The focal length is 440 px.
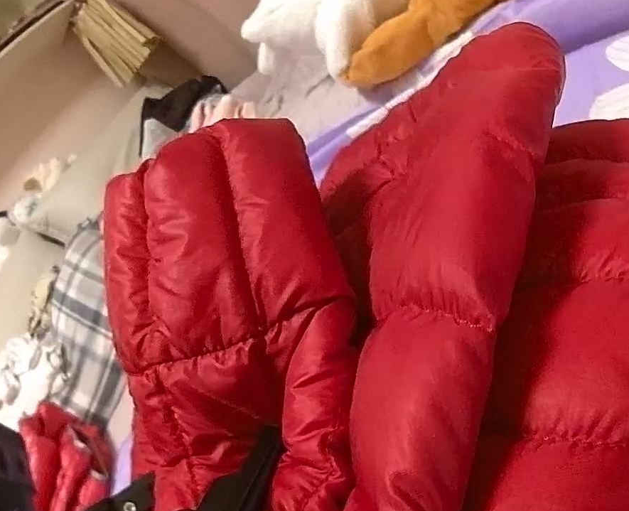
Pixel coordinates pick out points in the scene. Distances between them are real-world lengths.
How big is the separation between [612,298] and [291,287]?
2.79 inches

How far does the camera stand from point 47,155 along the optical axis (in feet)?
4.188

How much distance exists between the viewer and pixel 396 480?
6.0 centimetres

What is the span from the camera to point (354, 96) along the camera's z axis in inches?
19.60

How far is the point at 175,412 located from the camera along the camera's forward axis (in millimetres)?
114

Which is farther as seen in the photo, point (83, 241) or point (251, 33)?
point (83, 241)

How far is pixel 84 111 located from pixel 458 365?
1647mm

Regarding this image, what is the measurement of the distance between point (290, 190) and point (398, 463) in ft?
0.253

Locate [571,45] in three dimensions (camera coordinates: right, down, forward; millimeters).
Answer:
(198, -185, 297)

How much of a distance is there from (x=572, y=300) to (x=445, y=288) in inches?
1.12

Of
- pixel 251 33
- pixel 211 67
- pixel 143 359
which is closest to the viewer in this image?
pixel 143 359

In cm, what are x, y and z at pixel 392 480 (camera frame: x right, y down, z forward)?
(1.1, 3.4, 6.0)

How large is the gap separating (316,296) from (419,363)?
0.042 meters

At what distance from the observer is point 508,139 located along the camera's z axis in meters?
0.079

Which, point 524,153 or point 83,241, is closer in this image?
point 524,153

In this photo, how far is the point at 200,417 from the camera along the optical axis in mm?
110

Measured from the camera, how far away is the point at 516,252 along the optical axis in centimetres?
7.2

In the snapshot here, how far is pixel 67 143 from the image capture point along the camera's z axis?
1319 millimetres

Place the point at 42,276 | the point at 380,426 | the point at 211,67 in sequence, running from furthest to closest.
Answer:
the point at 211,67 → the point at 42,276 → the point at 380,426

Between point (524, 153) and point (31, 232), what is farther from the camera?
point (31, 232)

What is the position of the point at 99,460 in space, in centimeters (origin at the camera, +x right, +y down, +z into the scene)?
(-33.7, 28.1, 56.1)

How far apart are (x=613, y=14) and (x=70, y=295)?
1.012 metres

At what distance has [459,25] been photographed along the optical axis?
36.0 centimetres
